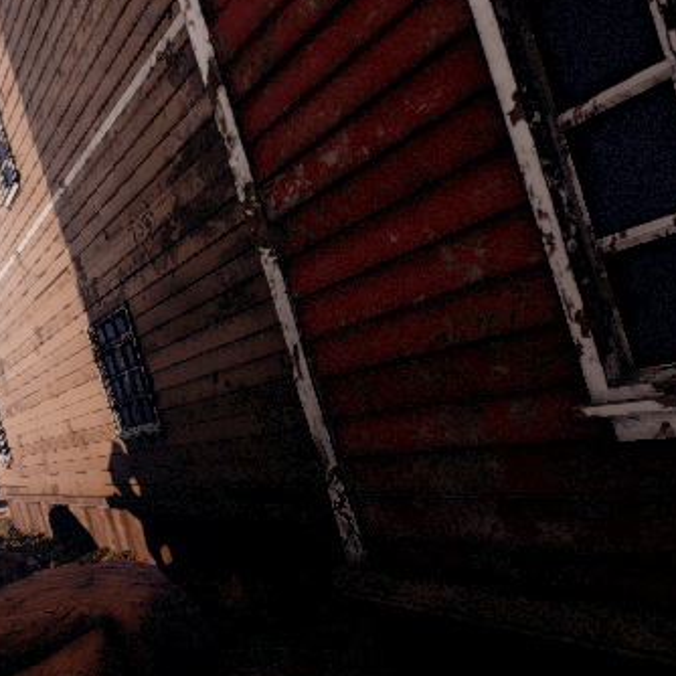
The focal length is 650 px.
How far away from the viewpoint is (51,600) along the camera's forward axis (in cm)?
453

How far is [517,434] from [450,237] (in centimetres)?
80

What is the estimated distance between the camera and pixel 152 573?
220 inches

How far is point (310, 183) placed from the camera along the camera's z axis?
316cm

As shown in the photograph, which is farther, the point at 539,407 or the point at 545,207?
the point at 539,407

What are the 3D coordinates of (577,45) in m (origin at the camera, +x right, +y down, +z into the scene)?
(1.88, -2.37, 5.90)

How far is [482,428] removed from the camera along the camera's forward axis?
276cm

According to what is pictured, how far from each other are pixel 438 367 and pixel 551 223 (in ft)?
2.56

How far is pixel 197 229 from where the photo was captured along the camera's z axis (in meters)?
5.66

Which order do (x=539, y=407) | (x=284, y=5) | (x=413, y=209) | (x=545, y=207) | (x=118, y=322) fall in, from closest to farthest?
1. (x=545, y=207)
2. (x=539, y=407)
3. (x=413, y=209)
4. (x=284, y=5)
5. (x=118, y=322)

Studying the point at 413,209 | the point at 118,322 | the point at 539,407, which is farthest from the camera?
the point at 118,322

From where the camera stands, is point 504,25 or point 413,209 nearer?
point 504,25

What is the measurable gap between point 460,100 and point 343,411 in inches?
60.7

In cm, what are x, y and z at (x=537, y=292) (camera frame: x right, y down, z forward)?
(68, -15, 247)

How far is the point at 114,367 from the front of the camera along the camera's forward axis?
7.80 meters

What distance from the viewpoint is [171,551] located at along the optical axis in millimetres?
7939

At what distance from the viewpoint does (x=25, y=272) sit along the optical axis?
30.9ft

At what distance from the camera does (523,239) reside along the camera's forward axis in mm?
2467

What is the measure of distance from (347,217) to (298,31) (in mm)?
858

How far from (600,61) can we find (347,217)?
13.4 feet

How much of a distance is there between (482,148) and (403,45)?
1.77ft

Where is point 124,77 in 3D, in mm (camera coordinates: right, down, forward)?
(-2034, -2457, 5999)

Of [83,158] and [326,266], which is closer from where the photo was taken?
[326,266]
